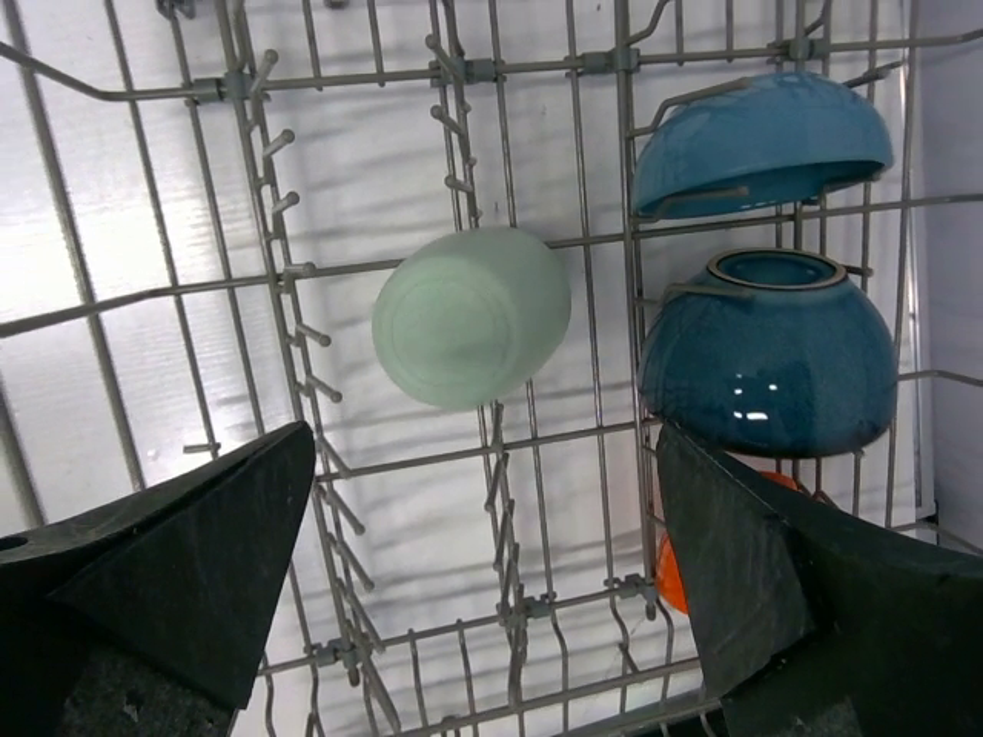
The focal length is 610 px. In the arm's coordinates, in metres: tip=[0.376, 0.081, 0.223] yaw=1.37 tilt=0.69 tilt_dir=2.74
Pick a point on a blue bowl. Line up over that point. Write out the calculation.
Blue bowl: pixel (761, 138)
Where the gripper would land: (460, 382)
Error right in the image ~ 0.126 m
Error up in the image ~ 0.090 m
Image right, in the arm's axes = (cos(yaw), sin(yaw)) = (cos(1.37), sin(1.37)) = (0.199, 0.980)
Image up, in the arm's axes = (-sin(yaw), cos(yaw)) = (-0.980, 0.199)
Move = error right * image right + error up * image up = 0.126 * (0.199, 0.980) + 0.090 * (-0.980, 0.199) = (-0.063, 0.141) m
New position = tip + move = (0.376, 0.081) + (-0.063, 0.141) = (0.313, 0.222) m
Distance to move = sqrt((-0.063)**2 + 0.141**2) = 0.154 m
Lined up already (within 0.02 m)? 0.154 >= 0.02, so no
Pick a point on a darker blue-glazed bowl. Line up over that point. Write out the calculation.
Darker blue-glazed bowl: pixel (768, 361)
Where the gripper would land: (460, 382)
Error right in the image ~ 0.135 m
Error up in the image ~ -0.002 m
Image right, in the arm's axes = (cos(yaw), sin(yaw)) = (cos(1.37), sin(1.37)) = (0.199, 0.980)
Image up, in the arm's axes = (-sin(yaw), cos(yaw)) = (-0.980, 0.199)
Move = error right * image right + error up * image up = 0.135 * (0.199, 0.980) + (-0.002) * (-0.980, 0.199) = (0.029, 0.132) m
New position = tip + move = (0.376, 0.081) + (0.029, 0.132) = (0.405, 0.213) m
Distance to move = sqrt(0.029**2 + 0.132**2) = 0.135 m
Lined up already (within 0.02 m)? 0.135 >= 0.02, so no
